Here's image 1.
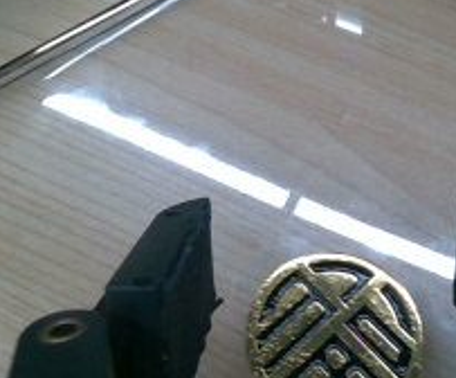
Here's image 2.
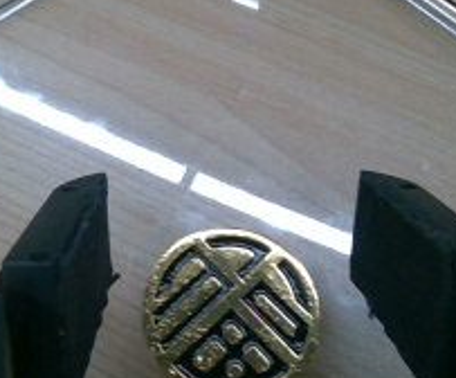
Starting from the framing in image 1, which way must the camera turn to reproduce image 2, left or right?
Right
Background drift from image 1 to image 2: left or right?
Left
